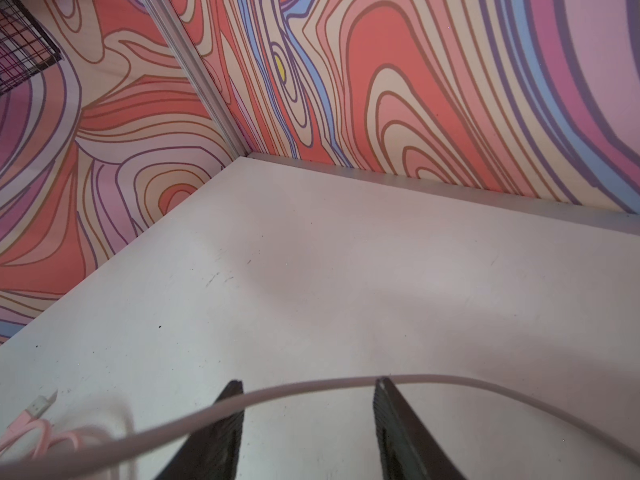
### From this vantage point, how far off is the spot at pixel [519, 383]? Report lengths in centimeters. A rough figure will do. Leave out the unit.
15

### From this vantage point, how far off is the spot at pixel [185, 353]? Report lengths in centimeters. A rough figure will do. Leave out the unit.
26

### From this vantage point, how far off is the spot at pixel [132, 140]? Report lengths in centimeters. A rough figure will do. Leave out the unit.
53

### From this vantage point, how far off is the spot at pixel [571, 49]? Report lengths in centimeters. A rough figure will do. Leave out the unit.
18

